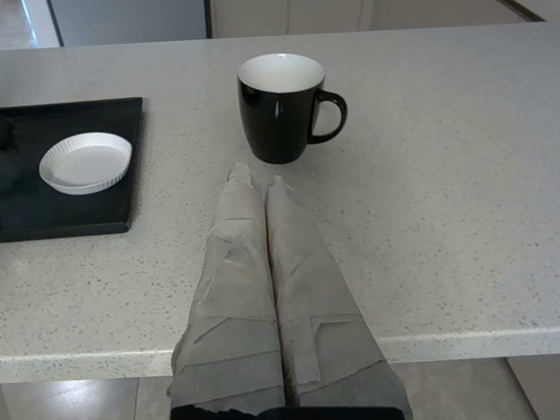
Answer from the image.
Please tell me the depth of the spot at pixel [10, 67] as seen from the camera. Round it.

24 inches.

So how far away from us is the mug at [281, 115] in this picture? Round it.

17 inches.

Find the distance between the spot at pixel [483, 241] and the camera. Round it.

17 inches.

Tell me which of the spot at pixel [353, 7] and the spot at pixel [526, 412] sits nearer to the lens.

The spot at pixel [526, 412].

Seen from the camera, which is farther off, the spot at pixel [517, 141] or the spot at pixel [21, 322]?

The spot at pixel [517, 141].

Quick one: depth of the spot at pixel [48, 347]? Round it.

12 inches.

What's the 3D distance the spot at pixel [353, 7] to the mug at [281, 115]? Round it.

64 inches.

